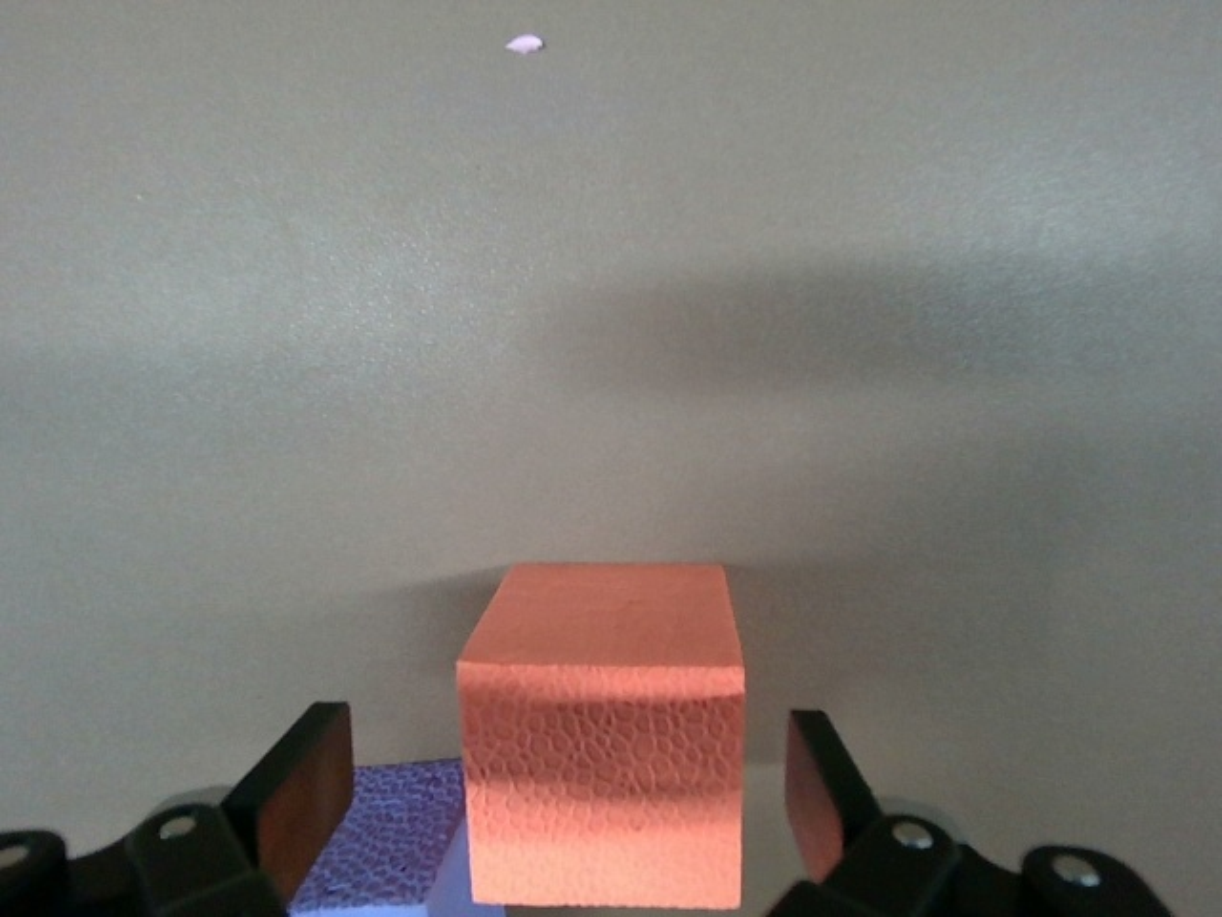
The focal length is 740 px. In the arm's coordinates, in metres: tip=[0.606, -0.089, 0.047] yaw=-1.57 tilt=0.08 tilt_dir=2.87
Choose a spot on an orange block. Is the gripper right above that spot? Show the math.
Orange block: pixel (606, 755)
Spot straight below the gripper: (570, 746)
Error right in the image ≈ 0.009 m
Error up in the image ≈ 0.002 m
Image right, in the arm's axes = (cos(yaw), sin(yaw)) = (cos(-1.57), sin(-1.57)) = (0.001, -1.000)
Image up, in the arm's axes = (-sin(yaw), cos(yaw)) = (1.000, 0.001)
Move = error right × image right + error up × image up = 0.009 × (0.001, -1.000) + 0.002 × (1.000, 0.001) = (0.002, -0.009) m
Goal = tip + move = (0.606, -0.089) + (0.002, -0.009) = (0.608, -0.098) m
Distance to move = √(0.002² + (-0.009)²) = 0.009 m
Lined up (within 0.02 m)? 0.009 < 0.02, so yes
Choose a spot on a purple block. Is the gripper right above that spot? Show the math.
Purple block: pixel (384, 831)
Spot straight below the gripper: (570, 746)
Error right in the image ≈ -0.054 m
Error up in the image ≈ -0.041 m
Image right, in the arm's axes = (cos(yaw), sin(yaw)) = (cos(-1.57), sin(-1.57)) = (0.001, -1.000)
Image up, in the arm's axes = (-sin(yaw), cos(yaw)) = (1.000, 0.001)
Move = error right × image right + error up × image up = -0.054 × (0.001, -1.000) + (-0.041) × (1.000, 0.001) = (-0.041, 0.054) m
Goal = tip + move = (0.606, -0.089) + (-0.041, 0.054) = (0.565, -0.035) m
Distance to move = √((-0.041)² + 0.054²) = 0.068 m
Lined up (within 0.02 m)? 0.068 ≥ 0.02, so no
